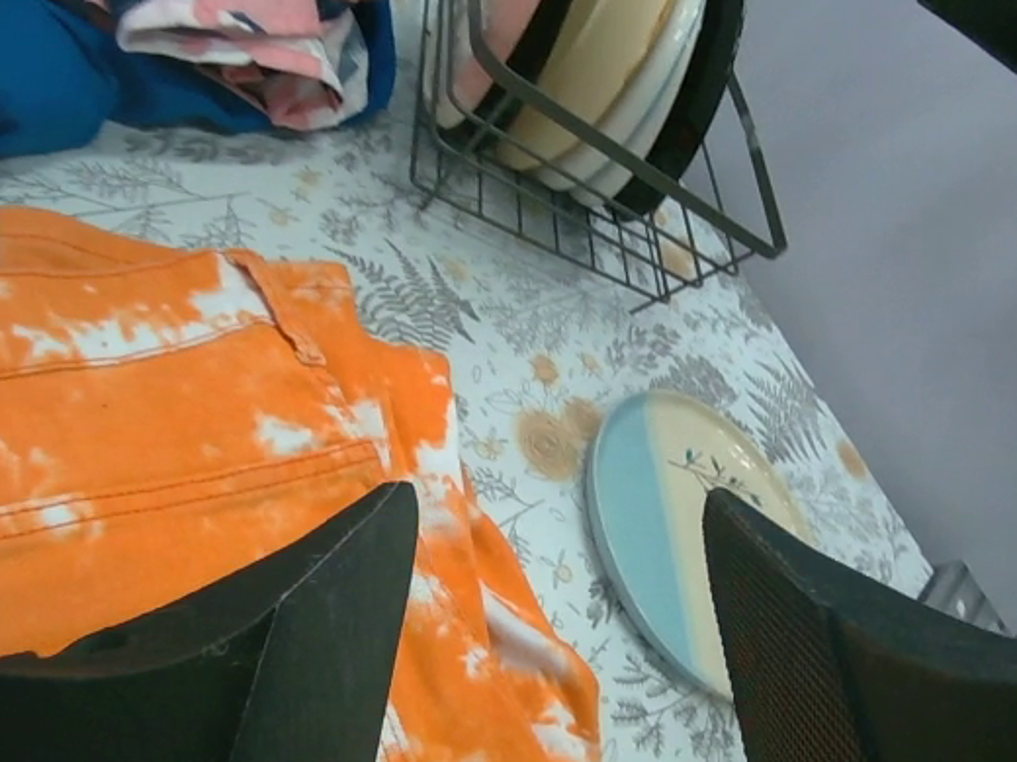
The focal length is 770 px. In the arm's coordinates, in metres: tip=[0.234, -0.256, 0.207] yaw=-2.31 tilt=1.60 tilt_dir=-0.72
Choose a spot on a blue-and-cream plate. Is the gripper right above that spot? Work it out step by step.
Blue-and-cream plate: at (665, 448)
Spot straight below the gripper: (212, 748)
Gap right in the image ≈ 0.219 m
Gap up in the image ≈ 0.228 m
Image right, in the arm's axes = (cos(yaw), sin(yaw)) = (cos(-2.31), sin(-2.31)) = (-0.674, -0.739)
Image up, in the arm's axes = (-sin(yaw), cos(yaw)) = (0.739, -0.674)
Move = gap right × image right + gap up × image up = 0.219 × (-0.674, -0.739) + 0.228 × (0.739, -0.674) = (0.021, -0.316) m
New position = tip + move = (0.234, -0.256) + (0.021, -0.316) = (0.255, -0.572) m
Length of the move = √(0.021² + (-0.316)²) = 0.317 m
Lined up (within 0.02 m)? 0.317 ≥ 0.02, so no
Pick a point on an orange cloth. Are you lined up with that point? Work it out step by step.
Orange cloth: at (167, 409)
Spot straight below the gripper: (212, 748)
Gap right in the image ≈ -0.059 m
Gap up in the image ≈ 0.091 m
Image right, in the arm's axes = (cos(yaw), sin(yaw)) = (cos(-2.31), sin(-2.31)) = (-0.674, -0.739)
Image up, in the arm's axes = (-sin(yaw), cos(yaw)) = (0.739, -0.674)
Move = gap right × image right + gap up × image up = -0.059 × (-0.674, -0.739) + 0.091 × (0.739, -0.674) = (0.107, -0.018) m
New position = tip + move = (0.234, -0.256) + (0.107, -0.018) = (0.341, -0.274) m
Length of the move = √(0.107² + (-0.018)²) = 0.109 m
Lined up (within 0.02 m)? 0.109 ≥ 0.02, so no
